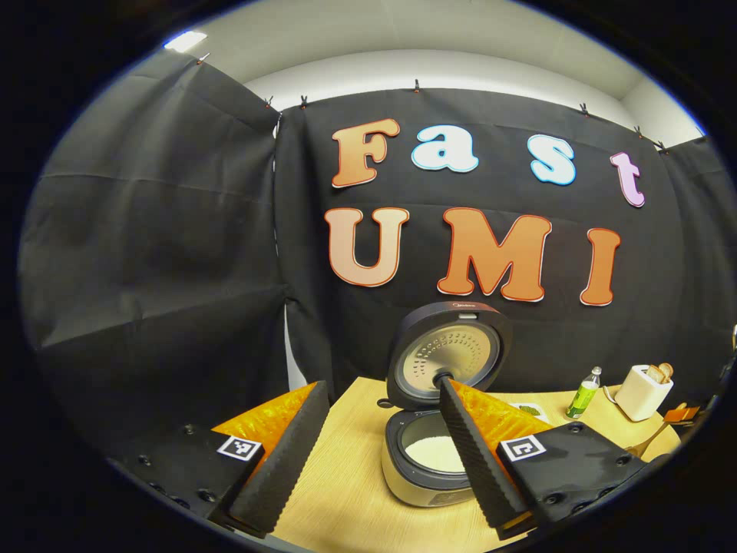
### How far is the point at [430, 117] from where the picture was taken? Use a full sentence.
Seen from the camera, the point at [430, 117] lies at a depth of 734 millimeters.

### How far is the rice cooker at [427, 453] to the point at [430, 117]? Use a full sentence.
A string stretched from the rice cooker at [427, 453] to the point at [430, 117] would measure 1172 millimeters.

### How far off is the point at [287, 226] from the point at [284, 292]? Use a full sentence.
From the point at [284, 292] to the point at [287, 226] it is 321 millimeters.

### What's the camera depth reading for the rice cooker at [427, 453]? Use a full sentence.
Relative to the camera, the rice cooker at [427, 453] sits at a depth of 364 millimeters.

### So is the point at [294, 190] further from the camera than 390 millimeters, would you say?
Yes.

